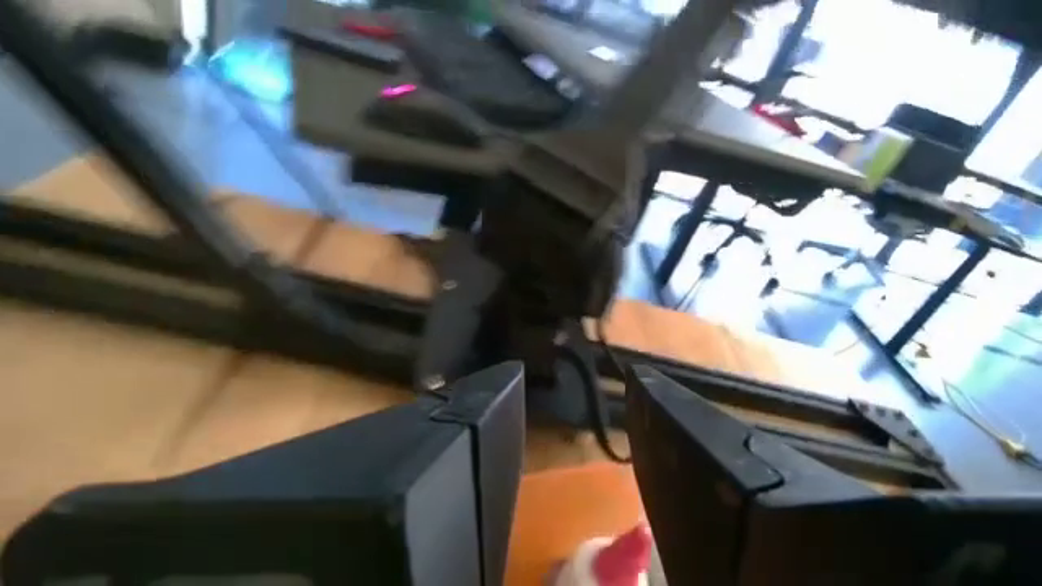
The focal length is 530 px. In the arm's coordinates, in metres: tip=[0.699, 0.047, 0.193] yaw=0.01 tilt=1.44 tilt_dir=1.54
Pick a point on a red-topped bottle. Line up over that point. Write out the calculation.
Red-topped bottle: pixel (611, 562)
Where the gripper would land: below the image
Offset right in the image ~ 0.039 m
Offset up in the image ~ 0.018 m
Image right, in the arm's axes = (cos(yaw), sin(yaw)) = (cos(0.01), sin(0.01)) = (1.000, 0.010)
Image up, in the arm's axes = (-sin(yaw), cos(yaw)) = (-0.010, 1.000)
Move = offset right * image right + offset up * image up = 0.039 * (1.000, 0.010) + 0.018 * (-0.010, 1.000) = (0.039, 0.018) m
Goal = tip + move = (0.699, 0.047) + (0.039, 0.018) = (0.738, 0.065) m
Length of the move = sqrt(0.039**2 + 0.018**2) = 0.043 m
Lined up already (within 0.02 m)? 0.043 >= 0.02, so no
